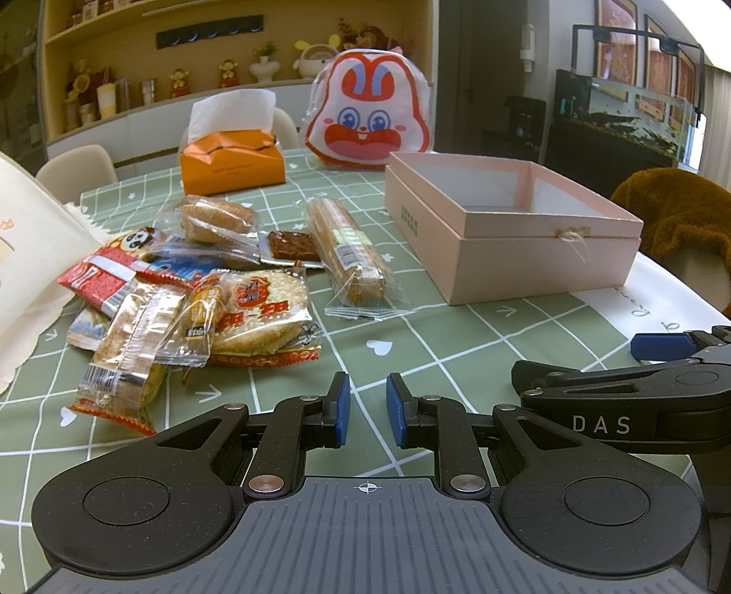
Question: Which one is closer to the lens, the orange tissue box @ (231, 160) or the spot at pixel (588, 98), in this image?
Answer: orange tissue box @ (231, 160)

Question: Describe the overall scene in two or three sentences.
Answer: A dark gripper reaches over a table covered with a green checked cloth. Several wrapped packs are piled on the left, with an open pale pink box on the right and a few other items towards the back. Behind the table are chairs and shelves holding small decorations.

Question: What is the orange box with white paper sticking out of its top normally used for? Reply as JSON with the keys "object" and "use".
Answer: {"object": "orange tissue box", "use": "holding and dispensing tissues"}

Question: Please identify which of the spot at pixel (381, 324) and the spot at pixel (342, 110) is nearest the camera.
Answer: spot at pixel (381, 324)

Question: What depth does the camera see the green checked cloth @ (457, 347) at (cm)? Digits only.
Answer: 19.7

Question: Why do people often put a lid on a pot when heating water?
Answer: A lid keeps heat in, so the water boils sooner.

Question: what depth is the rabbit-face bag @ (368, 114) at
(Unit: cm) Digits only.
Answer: 48.2

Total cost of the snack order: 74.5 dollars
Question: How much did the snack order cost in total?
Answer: The snack order cost 74.5 dollars in total.

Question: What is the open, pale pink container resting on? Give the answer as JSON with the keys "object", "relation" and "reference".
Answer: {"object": "open pink box", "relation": "on", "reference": "table"}

